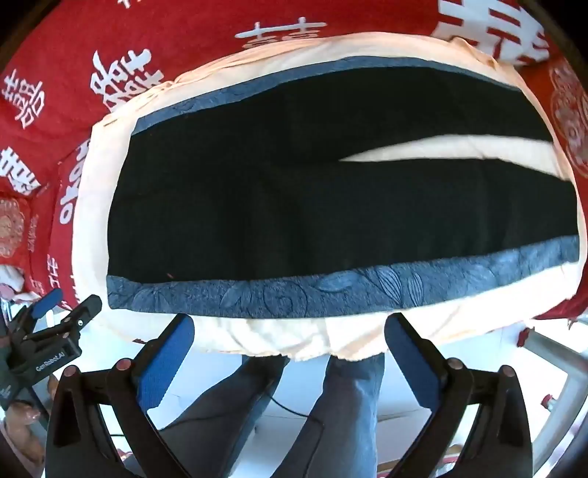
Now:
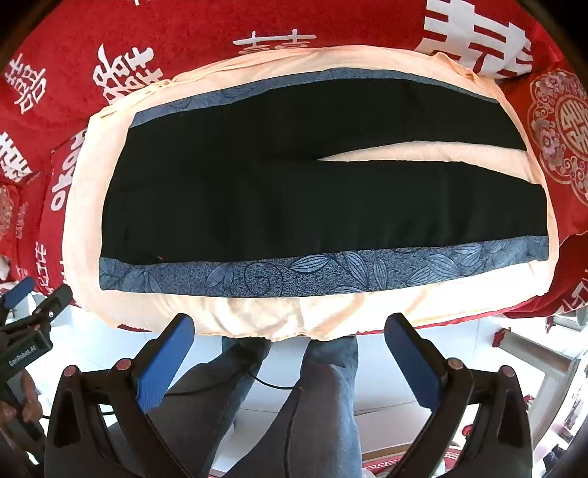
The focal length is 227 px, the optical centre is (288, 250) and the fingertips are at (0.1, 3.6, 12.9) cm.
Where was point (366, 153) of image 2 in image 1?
[394, 151]
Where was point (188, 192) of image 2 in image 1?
[197, 202]
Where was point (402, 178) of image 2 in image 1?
[438, 179]
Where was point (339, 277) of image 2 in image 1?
[370, 295]
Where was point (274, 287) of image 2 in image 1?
[297, 307]
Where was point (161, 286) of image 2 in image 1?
[172, 307]
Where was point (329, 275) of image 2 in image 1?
[359, 293]
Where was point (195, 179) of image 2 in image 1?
[204, 188]
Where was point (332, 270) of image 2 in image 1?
[363, 288]
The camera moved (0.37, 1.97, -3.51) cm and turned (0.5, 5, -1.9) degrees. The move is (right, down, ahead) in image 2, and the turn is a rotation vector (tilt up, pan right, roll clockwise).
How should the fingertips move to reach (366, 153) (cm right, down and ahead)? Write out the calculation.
Match in image 1: (394, 151)
Lens distortion: too large to triangulate
Depth by eye ≈ 27.5 cm
Right of the camera ≈ 10.5 cm
Down from the camera ≈ -13.0 cm
From the fingertips = (right, down, depth) - fingertips = (10.5, -13.0, 27.5) - (0.1, 3.6, 12.9) = (10.4, -16.6, 14.6) cm
Would closing now pinch that exact spot? no
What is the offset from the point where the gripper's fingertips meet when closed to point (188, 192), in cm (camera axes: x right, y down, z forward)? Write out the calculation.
Match in image 1: (197, 202)
Lens distortion: too large to triangulate
Depth by eye ≈ 29.8 cm
Right of the camera ≈ -14.4 cm
Down from the camera ≈ -8.4 cm
From the fingertips = (right, down, depth) - fingertips = (-14.4, -8.4, 29.8) - (0.1, 3.6, 12.9) = (-14.5, -12.0, 16.9) cm
Would closing now pinch that exact spot? no
